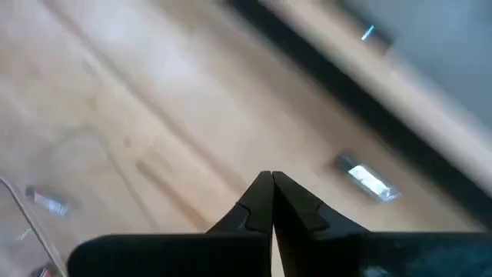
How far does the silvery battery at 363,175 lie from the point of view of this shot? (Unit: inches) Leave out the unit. 6.7
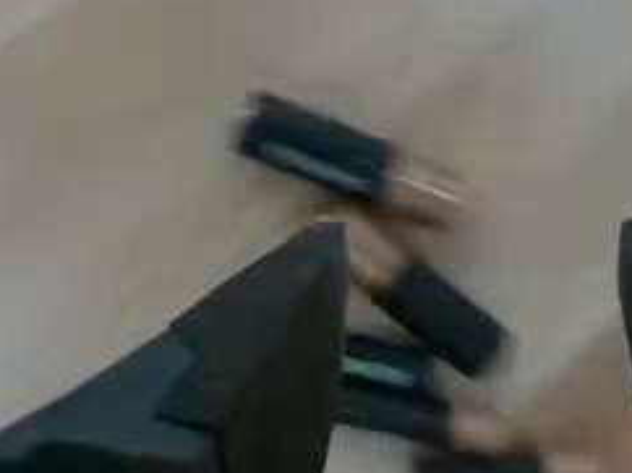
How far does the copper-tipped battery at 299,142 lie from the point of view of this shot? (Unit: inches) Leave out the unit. 6.9
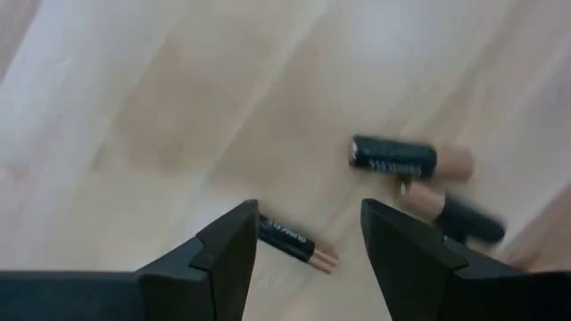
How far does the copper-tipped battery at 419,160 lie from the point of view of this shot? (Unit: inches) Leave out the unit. 4.6
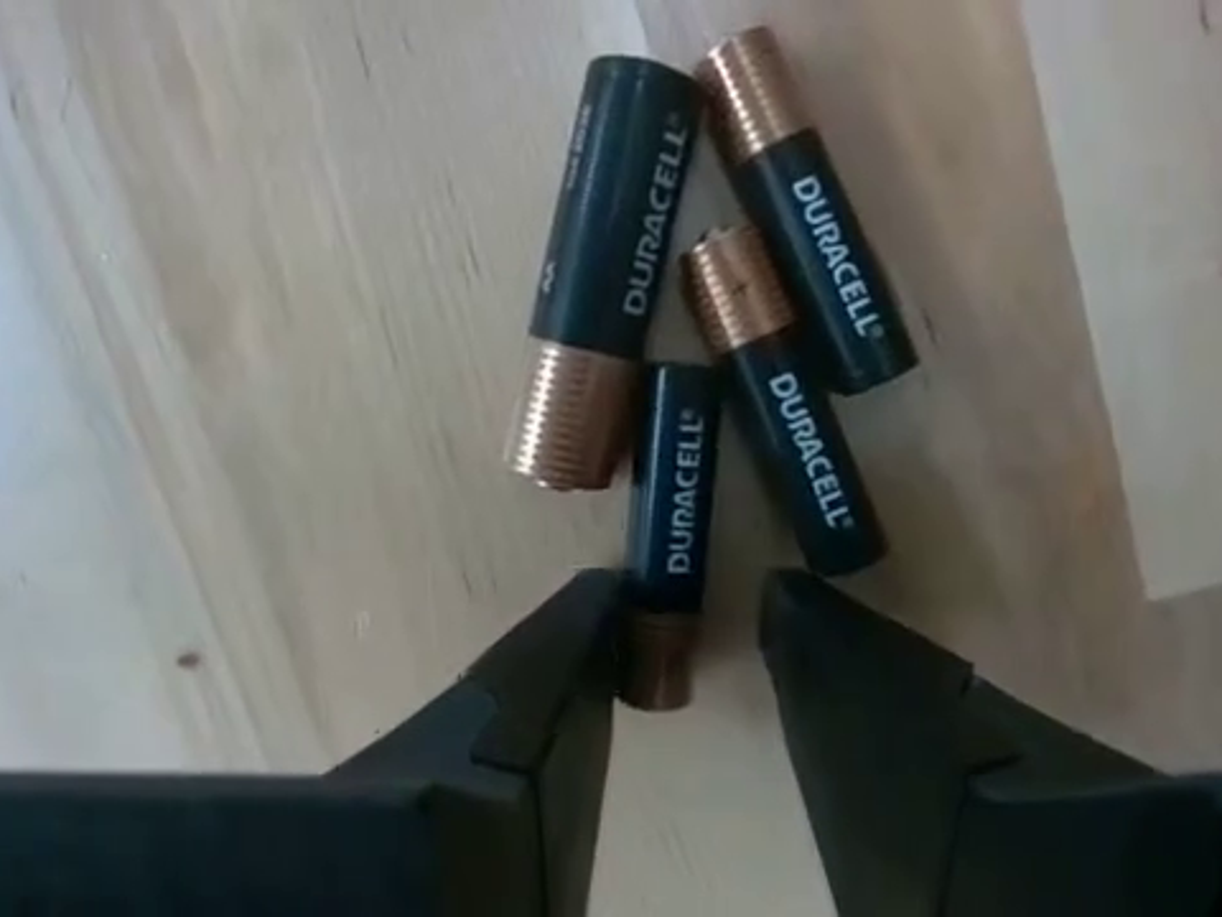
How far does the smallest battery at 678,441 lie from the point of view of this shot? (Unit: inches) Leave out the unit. 3.8
